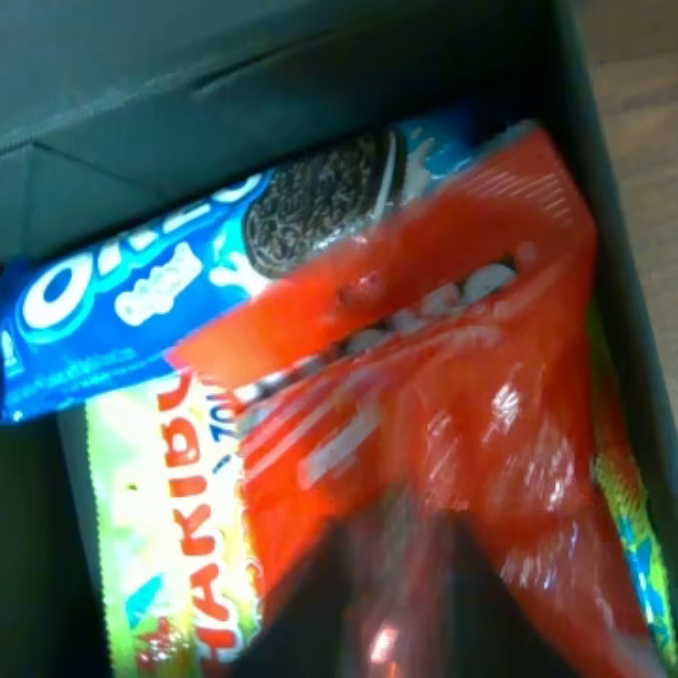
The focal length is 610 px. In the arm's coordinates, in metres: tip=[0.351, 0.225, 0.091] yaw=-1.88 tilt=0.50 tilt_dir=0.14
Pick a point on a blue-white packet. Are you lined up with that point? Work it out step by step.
Blue-white packet: pixel (91, 313)
Where the gripper would land: (465, 450)
Offset right in the picture ≈ -0.103 m
Offset up in the picture ≈ 0.042 m
Picture right, in the arm's axes = (cos(yaw), sin(yaw)) = (cos(-1.88), sin(-1.88)) = (-0.304, -0.953)
Picture up, in the arm's axes = (-sin(yaw), cos(yaw)) = (0.953, -0.304)
Move = offset right × picture right + offset up × picture up = -0.103 × (-0.304, -0.953) + 0.042 × (0.953, -0.304) = (0.071, 0.085) m
New position = tip + move = (0.351, 0.225) + (0.071, 0.085) = (0.422, 0.310) m
Distance to move = √(0.071² + 0.085²) = 0.111 m
Lined up (within 0.02 m)? 0.111 ≥ 0.02, so no
